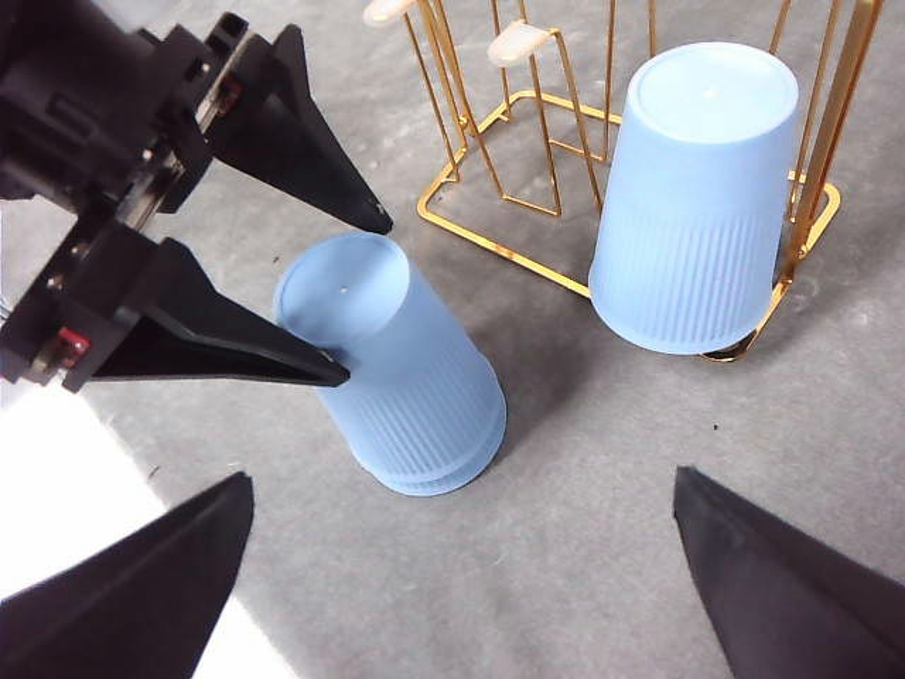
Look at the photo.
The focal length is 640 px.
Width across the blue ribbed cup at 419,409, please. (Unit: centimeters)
6.5
